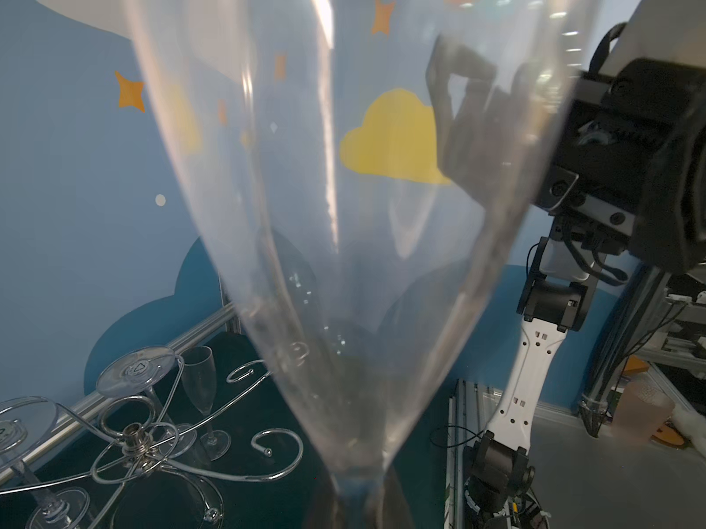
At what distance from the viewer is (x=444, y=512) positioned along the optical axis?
490 millimetres

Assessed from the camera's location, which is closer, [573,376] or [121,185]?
[121,185]

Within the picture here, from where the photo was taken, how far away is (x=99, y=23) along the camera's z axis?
21.46 inches

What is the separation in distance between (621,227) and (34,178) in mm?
720

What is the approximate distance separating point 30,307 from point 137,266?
186 mm

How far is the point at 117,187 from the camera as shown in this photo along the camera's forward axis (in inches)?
23.36

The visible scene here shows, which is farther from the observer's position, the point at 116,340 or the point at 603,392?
the point at 603,392

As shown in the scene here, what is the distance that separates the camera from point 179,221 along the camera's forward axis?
741mm

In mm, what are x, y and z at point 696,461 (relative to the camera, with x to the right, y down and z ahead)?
(773, 409, 628)

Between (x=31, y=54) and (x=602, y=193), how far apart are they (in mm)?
719

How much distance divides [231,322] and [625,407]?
3.483ft

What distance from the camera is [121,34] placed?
1.901 ft

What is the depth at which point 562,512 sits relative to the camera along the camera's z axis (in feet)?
1.660

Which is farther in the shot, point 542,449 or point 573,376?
point 573,376

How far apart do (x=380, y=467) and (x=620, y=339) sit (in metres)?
0.815

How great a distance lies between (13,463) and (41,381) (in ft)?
1.452

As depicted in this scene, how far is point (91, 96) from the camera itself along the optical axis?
1.772ft

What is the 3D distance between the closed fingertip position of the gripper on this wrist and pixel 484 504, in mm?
522

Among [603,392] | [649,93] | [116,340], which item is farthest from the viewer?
[603,392]

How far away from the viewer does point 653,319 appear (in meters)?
0.609

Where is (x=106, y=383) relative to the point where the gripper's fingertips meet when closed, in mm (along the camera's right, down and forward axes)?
(-243, 50, 194)

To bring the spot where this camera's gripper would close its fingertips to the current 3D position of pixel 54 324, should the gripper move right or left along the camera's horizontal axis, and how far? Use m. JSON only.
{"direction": "left", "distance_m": 0.526}

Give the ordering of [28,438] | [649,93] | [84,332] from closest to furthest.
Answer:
[649,93], [28,438], [84,332]

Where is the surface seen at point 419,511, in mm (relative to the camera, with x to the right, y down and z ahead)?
(119, 409, 489)

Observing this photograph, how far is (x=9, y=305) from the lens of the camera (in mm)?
453

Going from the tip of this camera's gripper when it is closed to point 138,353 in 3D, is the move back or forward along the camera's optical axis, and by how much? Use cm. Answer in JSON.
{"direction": "forward", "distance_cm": 23.3}

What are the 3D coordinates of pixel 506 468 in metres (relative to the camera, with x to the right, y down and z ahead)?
(0.232, 0.288, 0.422)
